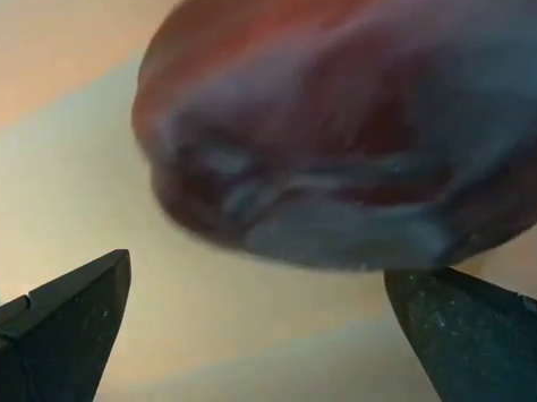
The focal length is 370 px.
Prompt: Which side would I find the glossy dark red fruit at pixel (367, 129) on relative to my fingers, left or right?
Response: right

